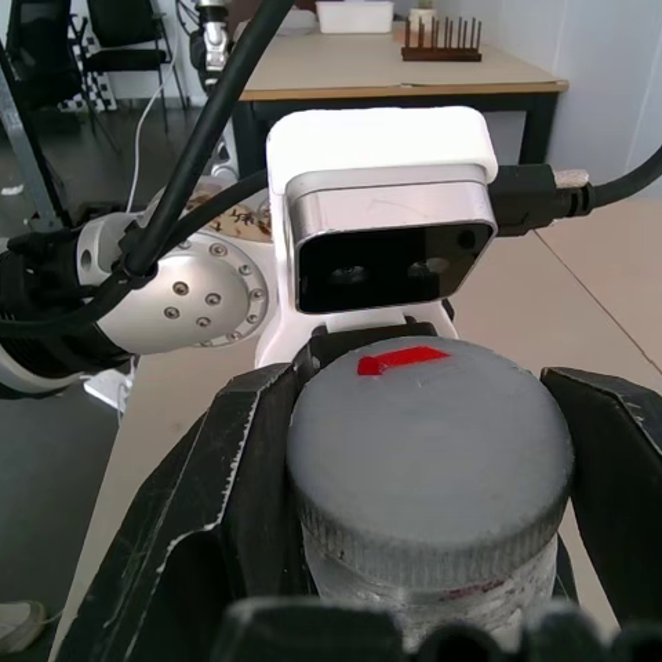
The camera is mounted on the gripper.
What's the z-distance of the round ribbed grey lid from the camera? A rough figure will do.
0.08 meters

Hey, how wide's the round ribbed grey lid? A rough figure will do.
0.04 meters

